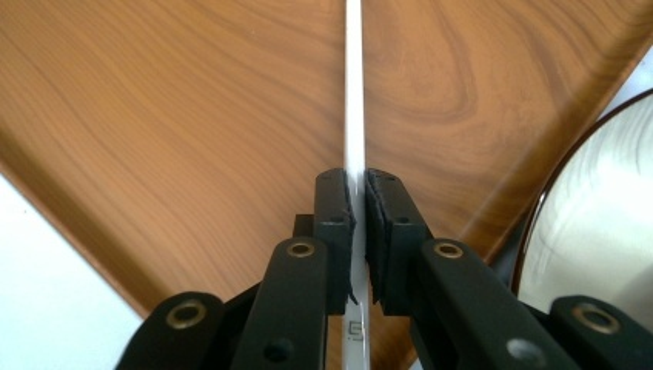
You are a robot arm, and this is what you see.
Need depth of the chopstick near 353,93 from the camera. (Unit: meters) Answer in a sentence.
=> Relative to the camera, the chopstick near 353,93 sits at a depth of 0.109 meters.
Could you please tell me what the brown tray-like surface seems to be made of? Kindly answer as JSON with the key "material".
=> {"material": "wood or a wood-grain finish"}
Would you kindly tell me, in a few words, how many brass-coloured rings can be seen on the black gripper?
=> Four brass-coloured rings.
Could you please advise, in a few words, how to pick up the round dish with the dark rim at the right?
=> Please lift it gently, keeping it level.
